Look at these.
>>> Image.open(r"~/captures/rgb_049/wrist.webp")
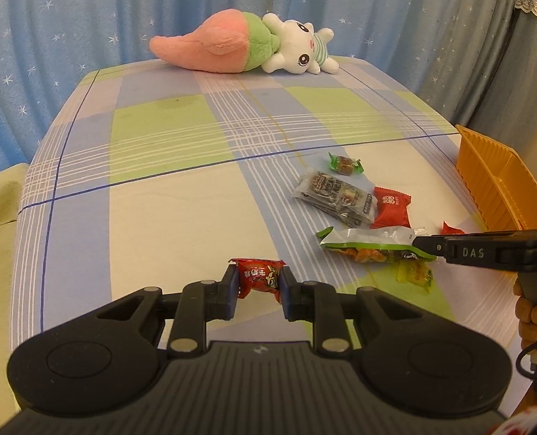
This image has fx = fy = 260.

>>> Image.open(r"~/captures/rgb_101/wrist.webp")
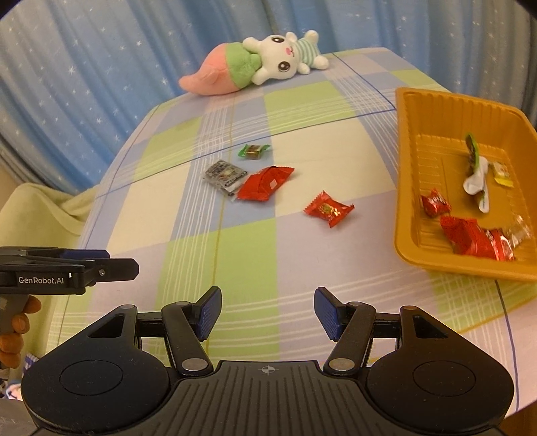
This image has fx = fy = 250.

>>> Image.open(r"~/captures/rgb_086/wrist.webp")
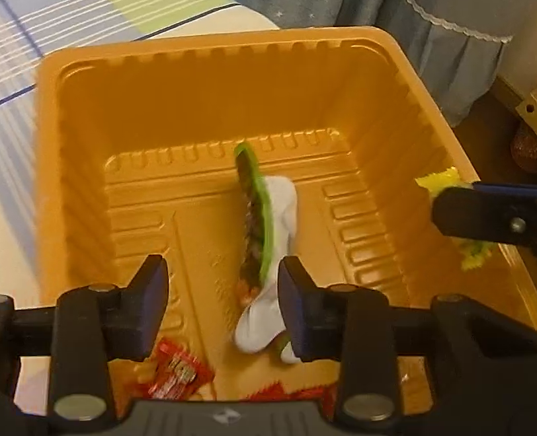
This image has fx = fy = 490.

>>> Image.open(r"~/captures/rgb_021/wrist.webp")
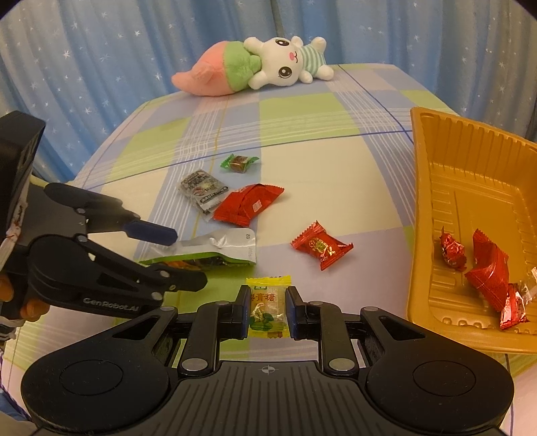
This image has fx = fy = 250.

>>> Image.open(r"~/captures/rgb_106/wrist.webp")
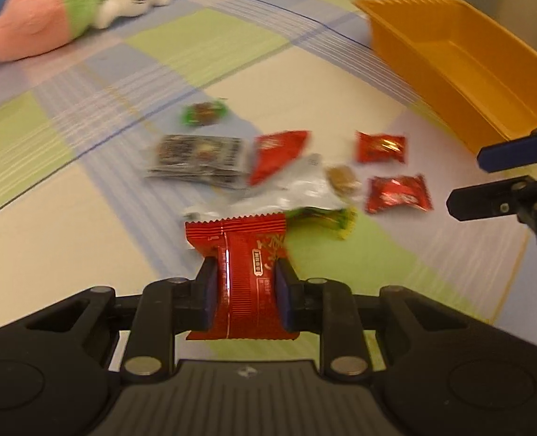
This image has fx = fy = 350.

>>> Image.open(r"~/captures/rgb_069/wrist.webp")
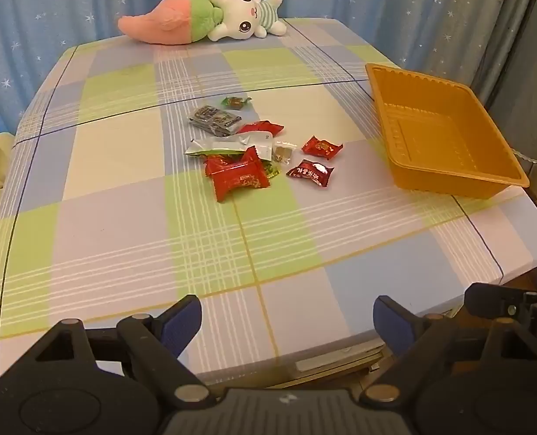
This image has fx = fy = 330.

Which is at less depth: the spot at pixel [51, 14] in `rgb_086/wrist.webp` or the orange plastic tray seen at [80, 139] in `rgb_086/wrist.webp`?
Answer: the orange plastic tray seen at [80, 139] in `rgb_086/wrist.webp`
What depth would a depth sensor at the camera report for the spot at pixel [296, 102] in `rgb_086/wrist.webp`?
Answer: 30.4 centimetres
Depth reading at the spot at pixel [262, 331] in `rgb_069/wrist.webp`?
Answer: 28.4 centimetres
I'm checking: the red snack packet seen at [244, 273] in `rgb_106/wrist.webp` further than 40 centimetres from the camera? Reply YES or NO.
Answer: NO
